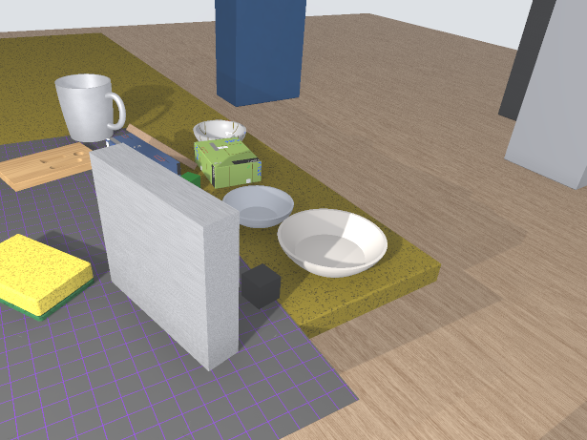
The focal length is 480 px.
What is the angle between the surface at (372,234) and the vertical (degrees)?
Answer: 33
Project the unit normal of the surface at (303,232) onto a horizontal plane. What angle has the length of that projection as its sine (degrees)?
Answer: 45
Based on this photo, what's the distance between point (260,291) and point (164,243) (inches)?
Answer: 4.8
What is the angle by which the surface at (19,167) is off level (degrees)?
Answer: 0
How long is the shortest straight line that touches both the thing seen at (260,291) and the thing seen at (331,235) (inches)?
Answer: 1.3
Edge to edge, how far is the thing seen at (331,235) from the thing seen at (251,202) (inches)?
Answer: 0.2
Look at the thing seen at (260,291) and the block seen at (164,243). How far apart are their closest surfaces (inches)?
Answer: 2.0
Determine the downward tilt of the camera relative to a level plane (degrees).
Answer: 31
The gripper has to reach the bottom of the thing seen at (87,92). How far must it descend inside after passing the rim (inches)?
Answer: 3.5
